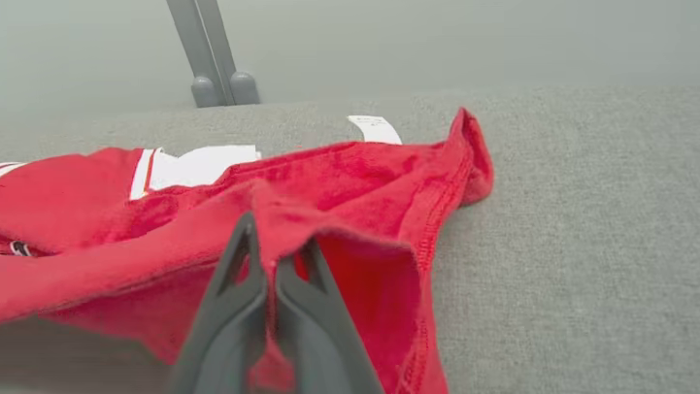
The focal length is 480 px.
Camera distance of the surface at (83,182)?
11.2 in
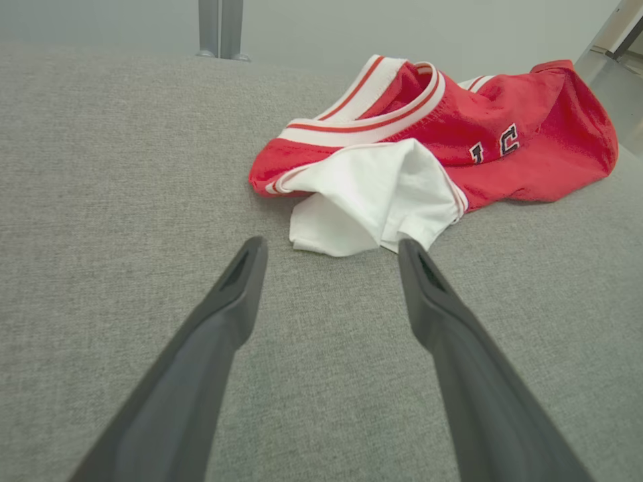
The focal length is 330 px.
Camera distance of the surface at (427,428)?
6.0 in
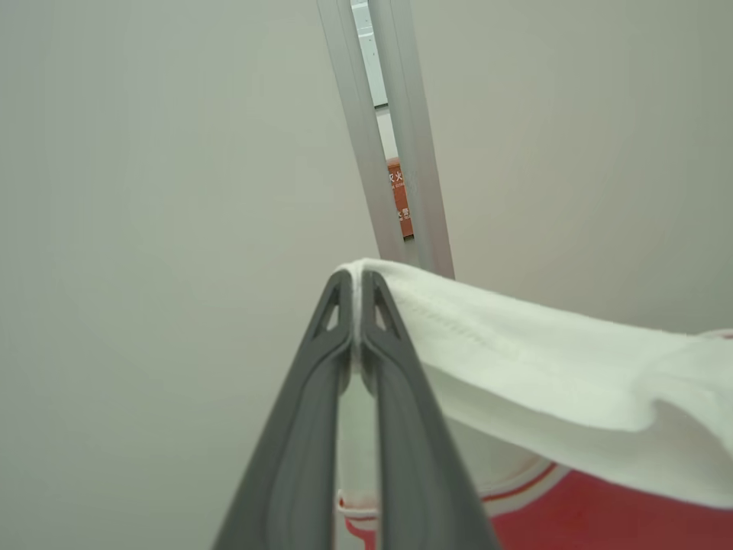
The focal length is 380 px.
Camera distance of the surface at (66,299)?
14.5 in
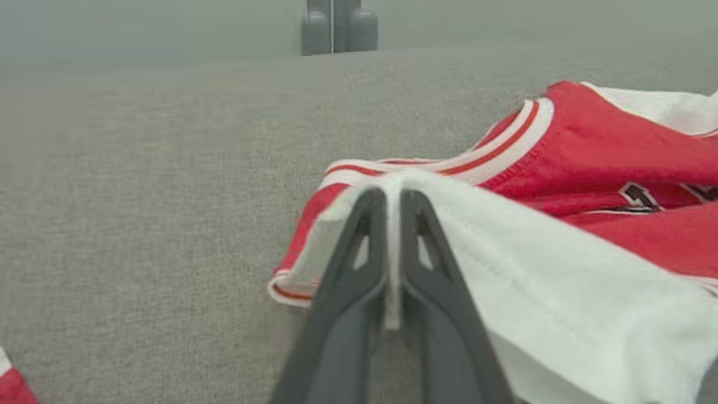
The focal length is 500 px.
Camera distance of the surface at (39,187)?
10.6 in
